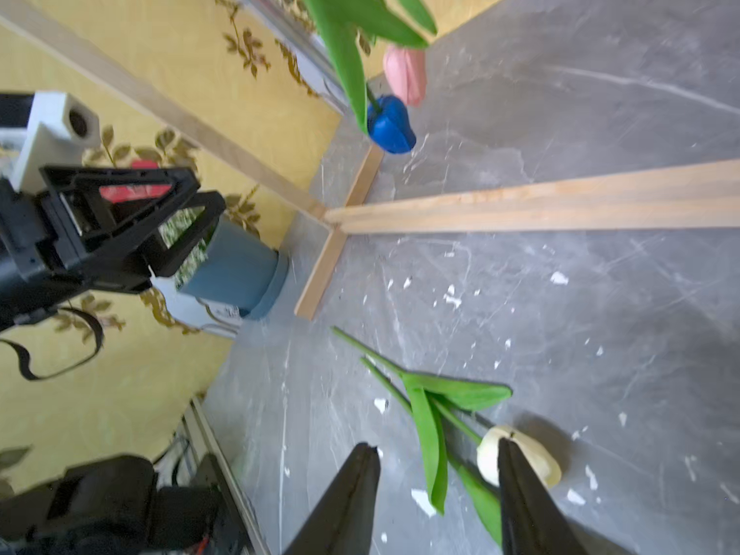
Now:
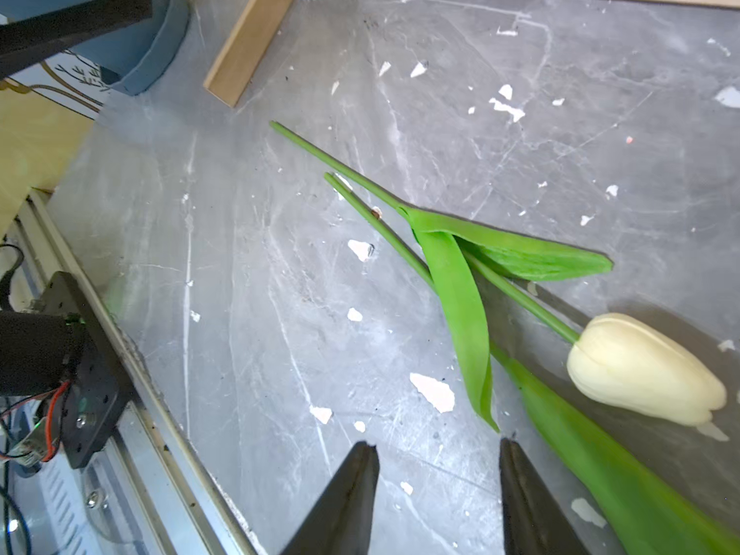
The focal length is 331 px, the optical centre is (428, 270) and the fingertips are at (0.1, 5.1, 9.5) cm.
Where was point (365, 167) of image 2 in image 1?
[382, 348]
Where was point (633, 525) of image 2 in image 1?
out of view
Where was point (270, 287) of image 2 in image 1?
[331, 441]
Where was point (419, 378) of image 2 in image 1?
[416, 492]
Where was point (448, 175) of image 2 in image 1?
[425, 347]
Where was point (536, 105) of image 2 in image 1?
[466, 296]
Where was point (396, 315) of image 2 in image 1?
[402, 448]
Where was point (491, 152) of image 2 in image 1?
[446, 328]
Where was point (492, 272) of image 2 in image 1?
[445, 409]
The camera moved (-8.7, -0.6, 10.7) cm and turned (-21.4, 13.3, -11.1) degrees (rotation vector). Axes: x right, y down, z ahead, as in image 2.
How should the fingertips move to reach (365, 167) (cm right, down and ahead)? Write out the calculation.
Same point in image 1: (382, 348)
Lens distortion: small
Corrected for the turn = (382, 348) rotated by (21.4, -13.3, 11.1) degrees = (297, 205)
Disparity in x = 297 - 365 = -68 px
Pixels from centre = 297 - 428 = -131 px
Depth = (focal length · move right - pixels from centre · move ahead) / disparity = (331 · (-8.7) - (-131) · 10.7) / (-68) = (-2879.7 - (-1401.7)) / (-68) = -1478 / (-68) = 21.7 cm
Right of the camera ≈ -4.1 cm
Down from the camera ≈ -6.3 cm
From the fingertips = (right, down, depth) - fingertips = (-4.1, -6.3, 21.7) - (0.1, 5.1, 9.5) = (-4.2, -11.4, 12.2) cm
Between the fingers? no
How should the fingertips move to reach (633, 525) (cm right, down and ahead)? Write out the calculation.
Same point in image 1: out of view, so can't triangulate
Estimated depth ≈ 11.0 cm
Right of the camera ≈ 6.8 cm
Down from the camera ≈ 7.9 cm
From the fingertips = (right, down, depth) - fingertips = (6.8, 7.9, 11.0) - (0.1, 5.1, 9.5) = (6.7, 2.8, 1.5) cm
Between the fingers? no
